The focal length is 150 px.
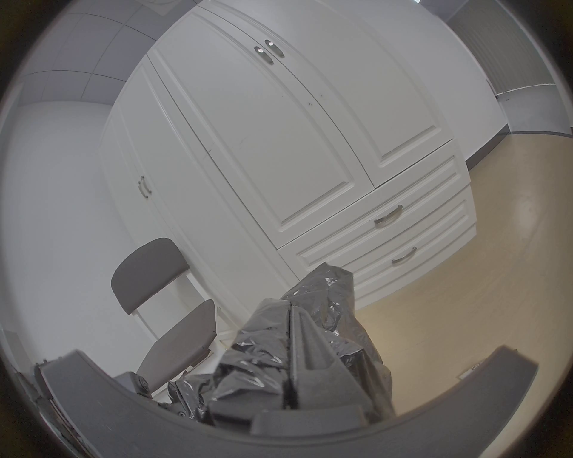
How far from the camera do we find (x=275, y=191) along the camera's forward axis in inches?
19.85

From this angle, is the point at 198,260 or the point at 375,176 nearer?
the point at 375,176

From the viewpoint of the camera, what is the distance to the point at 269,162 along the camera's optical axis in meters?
0.48

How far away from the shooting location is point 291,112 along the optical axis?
415mm

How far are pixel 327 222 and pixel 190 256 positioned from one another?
2.062 ft

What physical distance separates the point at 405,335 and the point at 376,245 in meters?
0.34

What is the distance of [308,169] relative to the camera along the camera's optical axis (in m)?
0.47

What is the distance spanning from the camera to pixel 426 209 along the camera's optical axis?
1.390 feet

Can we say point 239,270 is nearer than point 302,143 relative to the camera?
No

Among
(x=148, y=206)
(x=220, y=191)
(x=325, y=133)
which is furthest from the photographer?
(x=148, y=206)

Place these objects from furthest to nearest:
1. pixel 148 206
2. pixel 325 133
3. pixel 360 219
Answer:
pixel 148 206
pixel 360 219
pixel 325 133

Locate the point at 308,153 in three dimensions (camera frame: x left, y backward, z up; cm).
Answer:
(-6.8, -45.0, 23.7)

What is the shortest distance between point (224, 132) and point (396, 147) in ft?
1.89

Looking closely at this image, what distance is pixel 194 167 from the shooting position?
20.43 inches

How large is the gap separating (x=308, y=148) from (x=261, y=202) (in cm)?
23.3

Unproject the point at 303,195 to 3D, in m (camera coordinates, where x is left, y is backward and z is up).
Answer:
(-0.053, -0.495, 0.110)

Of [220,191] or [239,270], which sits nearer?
[220,191]

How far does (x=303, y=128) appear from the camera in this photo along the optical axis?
16.81 inches

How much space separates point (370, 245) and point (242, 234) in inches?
18.49

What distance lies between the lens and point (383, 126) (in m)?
0.38

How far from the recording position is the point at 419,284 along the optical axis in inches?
19.61

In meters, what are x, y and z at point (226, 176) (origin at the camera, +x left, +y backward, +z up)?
(0.216, -0.513, 0.187)

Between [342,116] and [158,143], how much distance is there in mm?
747
